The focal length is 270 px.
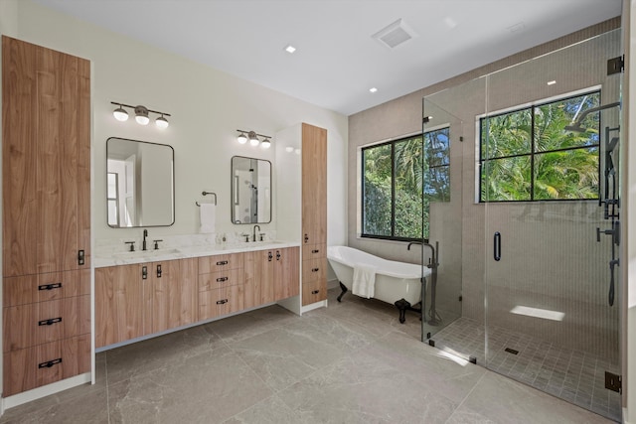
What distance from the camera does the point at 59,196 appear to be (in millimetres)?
2064

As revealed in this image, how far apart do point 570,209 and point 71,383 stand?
420cm

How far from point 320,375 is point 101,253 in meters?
2.40

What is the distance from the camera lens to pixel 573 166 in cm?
223

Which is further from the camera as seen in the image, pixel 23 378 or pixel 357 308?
pixel 357 308

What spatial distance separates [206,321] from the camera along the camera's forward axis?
133 inches

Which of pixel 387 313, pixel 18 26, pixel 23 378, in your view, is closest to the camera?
pixel 23 378

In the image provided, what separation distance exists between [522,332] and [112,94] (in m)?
4.64

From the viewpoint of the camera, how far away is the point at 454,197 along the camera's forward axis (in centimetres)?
329

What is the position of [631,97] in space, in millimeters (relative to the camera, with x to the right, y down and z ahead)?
(1963, -715, 1709)

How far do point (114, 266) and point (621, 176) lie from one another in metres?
3.85

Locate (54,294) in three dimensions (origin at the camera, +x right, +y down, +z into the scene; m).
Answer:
(-1.97, 0.62, 2.04)

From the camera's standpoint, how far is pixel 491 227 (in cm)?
272

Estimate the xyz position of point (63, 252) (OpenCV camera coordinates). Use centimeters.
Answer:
(-194, 31, 208)

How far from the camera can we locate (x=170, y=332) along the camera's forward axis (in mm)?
3094

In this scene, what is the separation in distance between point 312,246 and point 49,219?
2.70 metres

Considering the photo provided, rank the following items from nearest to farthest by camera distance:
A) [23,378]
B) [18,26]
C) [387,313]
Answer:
[23,378]
[18,26]
[387,313]

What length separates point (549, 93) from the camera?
7.83 feet

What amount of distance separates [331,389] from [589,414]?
1.76m

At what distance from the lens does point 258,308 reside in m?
3.87

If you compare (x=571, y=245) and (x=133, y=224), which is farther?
(x=133, y=224)

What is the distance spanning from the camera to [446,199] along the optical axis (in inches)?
127

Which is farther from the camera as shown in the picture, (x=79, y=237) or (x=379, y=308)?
(x=379, y=308)
